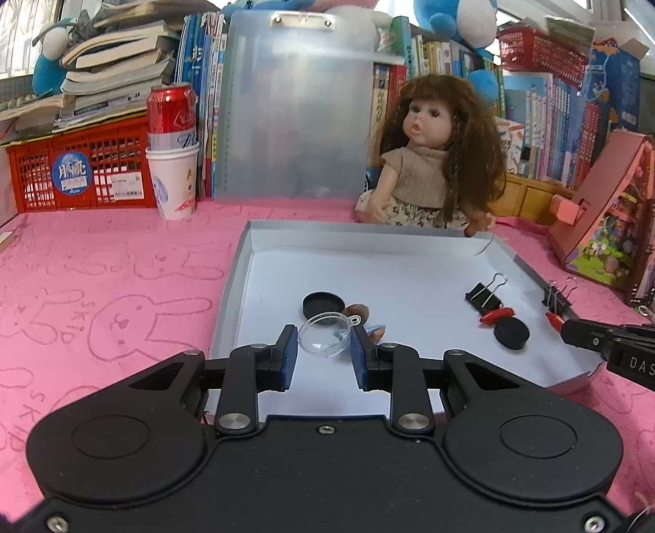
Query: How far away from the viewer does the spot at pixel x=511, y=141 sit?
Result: Roughly 0.453 m from the viewpoint.
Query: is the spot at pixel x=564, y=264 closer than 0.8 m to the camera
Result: Yes
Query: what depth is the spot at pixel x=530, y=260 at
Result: I'd say 0.381 m.
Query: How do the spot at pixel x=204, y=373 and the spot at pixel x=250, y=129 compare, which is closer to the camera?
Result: That would be the spot at pixel x=204, y=373.
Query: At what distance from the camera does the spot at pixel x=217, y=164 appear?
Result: Roughly 0.424 m from the viewpoint.
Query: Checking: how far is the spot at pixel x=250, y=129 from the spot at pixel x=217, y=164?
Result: It's about 0.073 m.
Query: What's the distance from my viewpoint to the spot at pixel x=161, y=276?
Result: The depth is 0.267 m.
